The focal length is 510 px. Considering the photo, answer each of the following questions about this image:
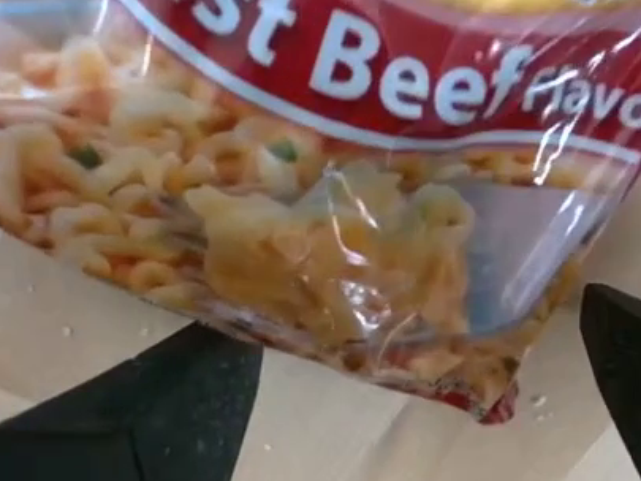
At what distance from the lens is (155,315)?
0.378 feet

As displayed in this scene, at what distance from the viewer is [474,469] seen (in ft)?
0.42

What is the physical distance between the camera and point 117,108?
0.215ft

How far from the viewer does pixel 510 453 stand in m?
0.13

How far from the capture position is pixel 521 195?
0.228 feet

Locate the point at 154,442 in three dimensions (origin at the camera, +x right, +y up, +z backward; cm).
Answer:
(-2.1, -2.6, -6.7)

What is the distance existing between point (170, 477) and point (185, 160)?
0.04 meters

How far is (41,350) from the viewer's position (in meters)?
0.12

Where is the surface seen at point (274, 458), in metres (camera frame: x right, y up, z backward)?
(-0.011, -0.053, -0.127)

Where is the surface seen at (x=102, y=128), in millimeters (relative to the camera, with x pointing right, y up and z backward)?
(-27, 14, -66)

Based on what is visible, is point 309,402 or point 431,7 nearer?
point 431,7

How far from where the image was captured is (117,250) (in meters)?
0.07

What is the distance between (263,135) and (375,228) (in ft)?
0.06

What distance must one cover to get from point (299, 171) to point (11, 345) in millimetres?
87

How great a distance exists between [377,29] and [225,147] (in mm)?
24

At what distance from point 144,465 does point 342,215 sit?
1.56 inches

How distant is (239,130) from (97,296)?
0.07 meters

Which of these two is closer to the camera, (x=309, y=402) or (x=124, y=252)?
(x=124, y=252)

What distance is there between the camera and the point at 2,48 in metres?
0.07

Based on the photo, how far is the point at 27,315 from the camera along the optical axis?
0.12 metres
